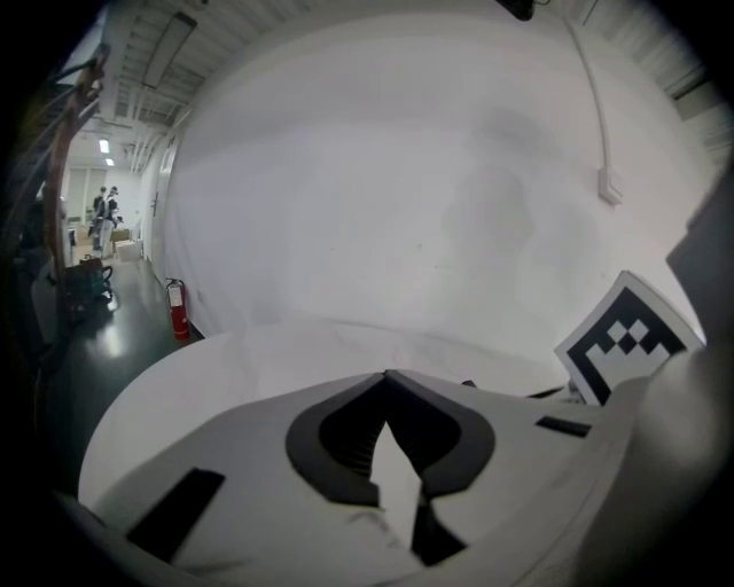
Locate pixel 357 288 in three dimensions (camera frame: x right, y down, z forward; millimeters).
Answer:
(-44, -7, 460)

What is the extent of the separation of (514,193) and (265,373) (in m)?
0.621

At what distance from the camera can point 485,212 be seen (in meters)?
0.355

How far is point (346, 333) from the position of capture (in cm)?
37.1

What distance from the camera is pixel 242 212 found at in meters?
0.510

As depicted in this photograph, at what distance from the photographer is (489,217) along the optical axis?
35.5 cm

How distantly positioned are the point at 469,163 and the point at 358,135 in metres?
0.304

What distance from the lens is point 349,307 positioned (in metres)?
0.472

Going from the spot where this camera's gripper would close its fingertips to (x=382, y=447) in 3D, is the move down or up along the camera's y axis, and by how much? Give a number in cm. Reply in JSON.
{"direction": "down", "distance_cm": 12.1}

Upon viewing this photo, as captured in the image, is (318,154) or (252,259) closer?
(318,154)

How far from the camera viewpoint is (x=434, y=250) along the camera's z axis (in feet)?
1.340

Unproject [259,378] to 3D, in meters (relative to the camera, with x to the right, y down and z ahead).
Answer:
(-0.153, 0.119, 0.193)

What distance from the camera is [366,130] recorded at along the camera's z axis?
37.3cm

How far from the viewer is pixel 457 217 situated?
1.234 feet

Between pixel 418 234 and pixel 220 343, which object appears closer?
pixel 220 343

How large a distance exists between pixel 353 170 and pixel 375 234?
189 millimetres

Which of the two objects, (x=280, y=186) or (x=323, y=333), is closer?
(x=323, y=333)

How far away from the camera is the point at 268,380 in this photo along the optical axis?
0.196m

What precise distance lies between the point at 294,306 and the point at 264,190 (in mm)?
406

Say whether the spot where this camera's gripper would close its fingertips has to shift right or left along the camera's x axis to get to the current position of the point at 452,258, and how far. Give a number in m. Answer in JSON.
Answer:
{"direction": "right", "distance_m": 0.187}

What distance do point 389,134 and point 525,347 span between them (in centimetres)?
69.6

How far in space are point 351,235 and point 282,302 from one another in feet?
1.010

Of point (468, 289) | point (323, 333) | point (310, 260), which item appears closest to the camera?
point (323, 333)

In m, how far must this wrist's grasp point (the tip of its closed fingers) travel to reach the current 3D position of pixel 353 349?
0.223

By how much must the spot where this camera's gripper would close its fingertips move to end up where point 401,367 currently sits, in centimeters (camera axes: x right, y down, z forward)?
(4.4, 8.7, 18.9)

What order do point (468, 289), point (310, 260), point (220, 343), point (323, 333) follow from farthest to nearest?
point (310, 260) → point (468, 289) → point (323, 333) → point (220, 343)

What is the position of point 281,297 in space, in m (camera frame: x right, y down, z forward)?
(-0.297, 0.022, 0.517)
